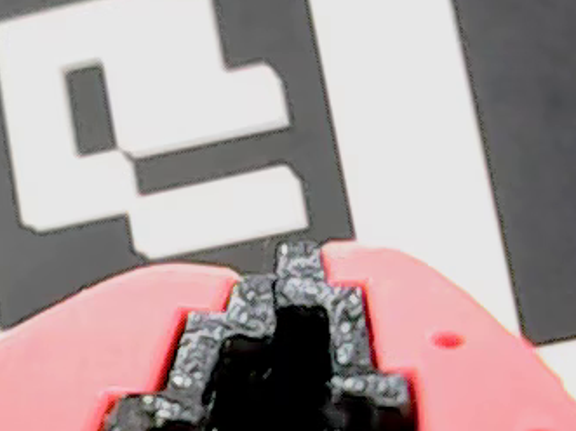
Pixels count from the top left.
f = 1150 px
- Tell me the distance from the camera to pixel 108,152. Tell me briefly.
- Looking through the camera, pixel 108,152 is about 135 mm away.
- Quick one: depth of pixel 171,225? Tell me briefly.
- The distance from the camera to pixel 171,225 is 130 mm.
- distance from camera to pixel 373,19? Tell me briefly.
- In camera coordinates, pixel 373,19 has a depth of 135 mm.
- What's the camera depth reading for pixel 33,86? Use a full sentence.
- Relative to the camera, pixel 33,86 sits at a depth of 140 mm.
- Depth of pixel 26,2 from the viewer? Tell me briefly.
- The photo places pixel 26,2 at a depth of 148 mm.
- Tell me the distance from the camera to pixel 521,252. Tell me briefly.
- The z-distance from the camera to pixel 521,252 is 122 mm.
